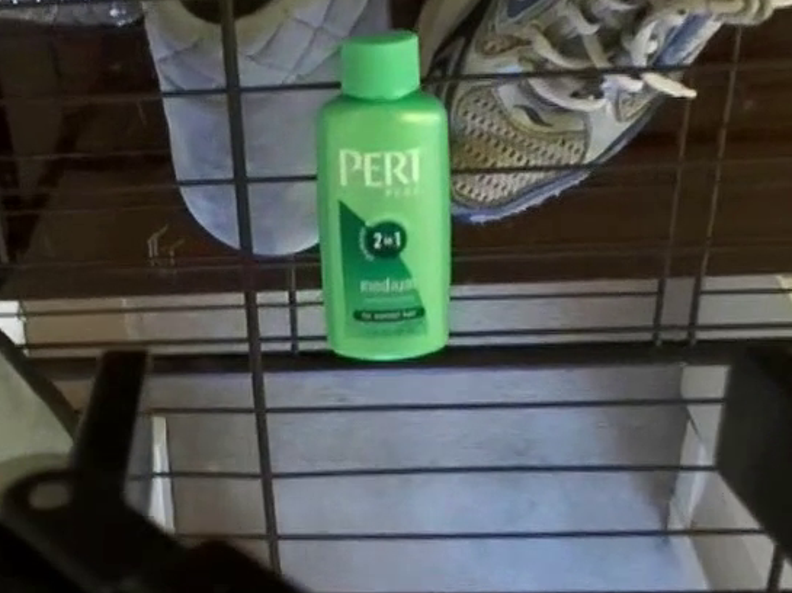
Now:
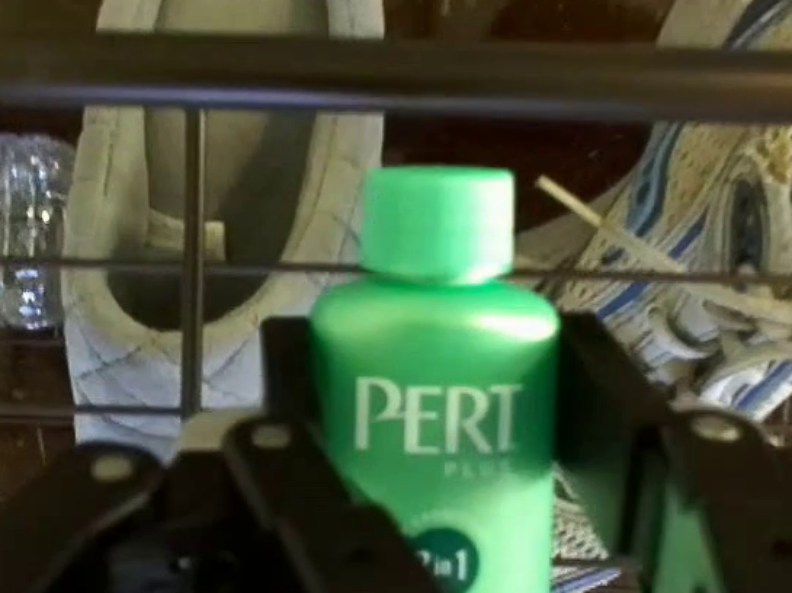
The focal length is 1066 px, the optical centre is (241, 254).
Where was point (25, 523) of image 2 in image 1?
on the gripper
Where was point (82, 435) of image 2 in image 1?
[168, 106]
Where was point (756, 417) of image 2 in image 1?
[686, 50]
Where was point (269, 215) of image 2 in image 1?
out of view
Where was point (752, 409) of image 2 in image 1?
[681, 44]
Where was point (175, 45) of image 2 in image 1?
out of view
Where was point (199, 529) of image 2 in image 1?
on the gripper
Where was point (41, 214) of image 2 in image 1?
out of view
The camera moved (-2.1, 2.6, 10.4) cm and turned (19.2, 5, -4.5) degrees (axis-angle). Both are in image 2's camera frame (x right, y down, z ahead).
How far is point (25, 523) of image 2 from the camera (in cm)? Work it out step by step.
In image 1: it moves with the camera, so can't triangulate
Estimated depth ≈ 10.8 cm
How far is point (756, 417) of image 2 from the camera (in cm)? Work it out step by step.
In image 1: (686, 50)
Lens distortion: small
With the camera's turn undone = (686, 50) rotated by (-19.2, -5, 4.5) degrees = (579, 442)
Shift in x = 579 - 756 = -177 px
Pixels from centre = 579 - 241 = 338 px
Depth = (focal length · move right - pixels from centre · move ahead) / shift = (1066 · (-2.1) - 338 · 10.4) / (-177) = (-2238.6 - 3515.2) / (-177) = -5753.8 / (-177) = 32.5 cm
